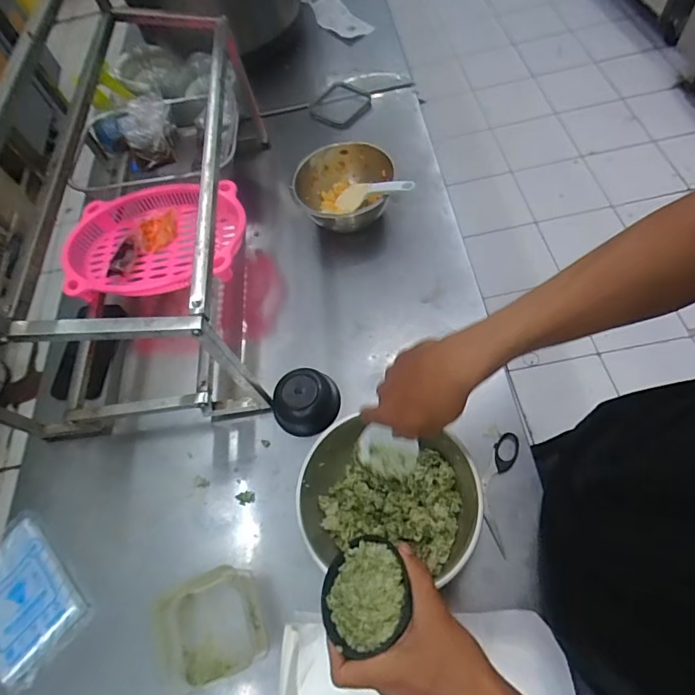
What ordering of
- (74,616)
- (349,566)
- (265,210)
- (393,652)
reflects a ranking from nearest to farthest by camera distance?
(393,652), (349,566), (74,616), (265,210)

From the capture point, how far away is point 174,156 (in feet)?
2.79

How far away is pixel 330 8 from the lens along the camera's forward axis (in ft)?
3.62

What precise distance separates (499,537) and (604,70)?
7.600 ft

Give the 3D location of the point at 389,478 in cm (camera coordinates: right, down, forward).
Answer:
(4.9, 15.3, 52.5)

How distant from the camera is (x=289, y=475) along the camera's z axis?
587 mm

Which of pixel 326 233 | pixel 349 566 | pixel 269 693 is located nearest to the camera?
pixel 349 566

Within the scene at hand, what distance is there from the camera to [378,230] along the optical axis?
2.465 feet

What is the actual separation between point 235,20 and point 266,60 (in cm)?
15.1

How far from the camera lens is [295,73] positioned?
3.463 ft

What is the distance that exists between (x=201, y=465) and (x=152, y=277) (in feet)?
0.99

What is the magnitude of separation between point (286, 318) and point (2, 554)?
473 millimetres

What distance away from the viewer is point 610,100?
195.3 cm

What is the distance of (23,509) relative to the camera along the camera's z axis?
597mm

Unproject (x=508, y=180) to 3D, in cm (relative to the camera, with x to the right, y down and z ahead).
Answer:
(67.9, -70.5, 189.1)

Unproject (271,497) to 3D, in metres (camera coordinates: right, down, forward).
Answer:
(-0.097, 0.191, 0.572)

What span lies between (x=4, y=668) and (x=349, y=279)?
63.6 centimetres

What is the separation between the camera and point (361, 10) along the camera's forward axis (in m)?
1.14

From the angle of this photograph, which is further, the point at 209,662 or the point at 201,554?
the point at 201,554

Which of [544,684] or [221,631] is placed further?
[221,631]

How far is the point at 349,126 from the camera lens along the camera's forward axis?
2.977 feet

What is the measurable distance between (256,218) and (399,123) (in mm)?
345

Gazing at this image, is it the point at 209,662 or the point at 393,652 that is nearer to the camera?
the point at 393,652
